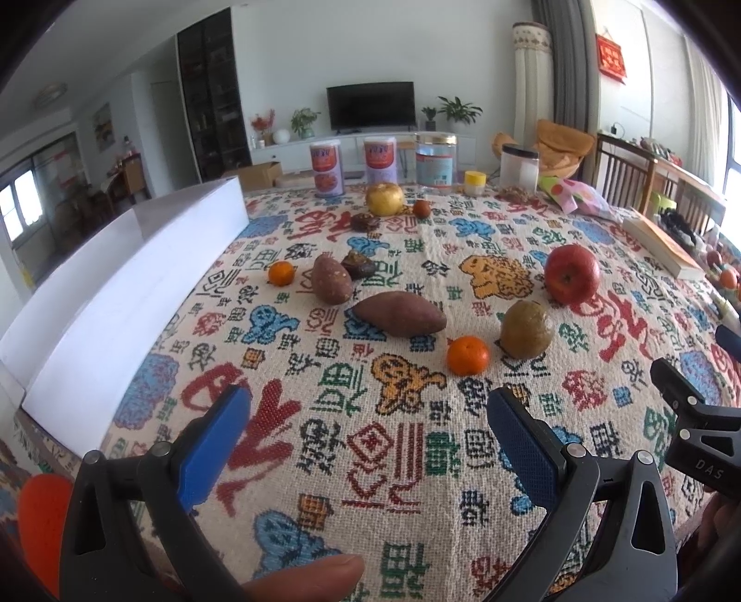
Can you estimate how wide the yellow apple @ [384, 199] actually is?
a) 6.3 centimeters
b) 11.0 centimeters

a)

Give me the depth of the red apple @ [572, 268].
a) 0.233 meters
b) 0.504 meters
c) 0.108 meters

a)

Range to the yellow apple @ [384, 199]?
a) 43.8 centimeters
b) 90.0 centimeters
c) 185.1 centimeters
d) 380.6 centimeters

a)

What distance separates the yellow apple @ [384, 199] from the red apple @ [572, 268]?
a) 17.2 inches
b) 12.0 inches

b)

